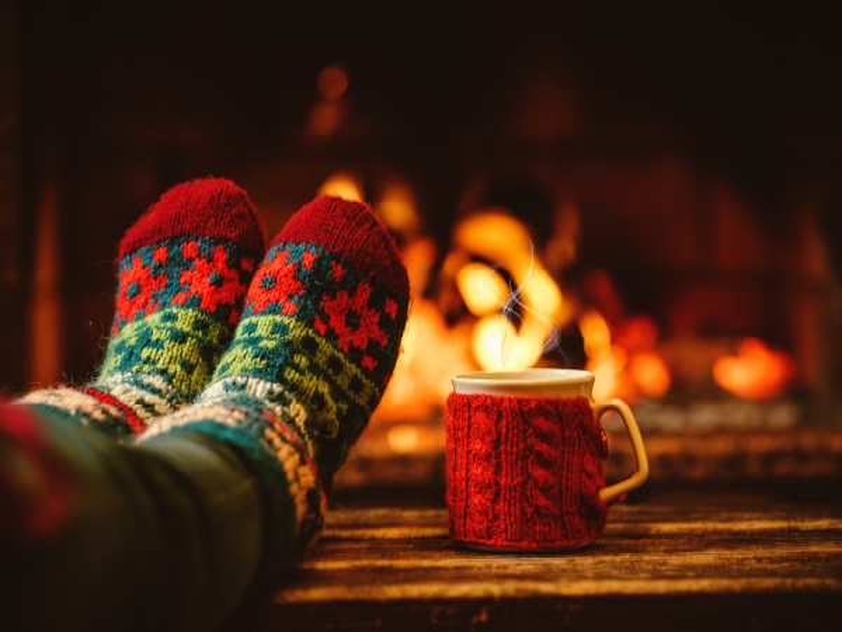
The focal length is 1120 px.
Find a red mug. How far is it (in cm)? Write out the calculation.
Location: (531, 461)
Endpoints: (526, 552), (533, 370)
Span in the image = sqrt((533 - 526)^2 + (552 - 370)^2) = 182 px
Actual span: about 9.4 cm
Depth = focal length * actual span / span in the image = 1120 * 9.4 / 182 = 57.8 cm
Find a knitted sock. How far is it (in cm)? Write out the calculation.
Location: (306, 360)
Endpoints: (270, 568), (354, 202)
Span in the image = sqrt((354 - 270)^2 + (568 - 202)^2) = 376 px
Actual span: about 22.9 cm
Depth = focal length * actual span / span in the image = 1120 * 22.9 / 376 = 68.2 cm
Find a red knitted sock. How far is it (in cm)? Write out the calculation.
Location: (169, 308)
Endpoints: (104, 431), (233, 184)
Span in the image = sqrt((233 - 104)^2 + (431 - 184)^2) = 279 px
Actual span: about 19.4 cm
Depth = focal length * actual span / span in the image = 1120 * 19.4 / 279 = 77.9 cm
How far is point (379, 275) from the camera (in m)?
0.736
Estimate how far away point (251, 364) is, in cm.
63.8
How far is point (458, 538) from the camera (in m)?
0.593
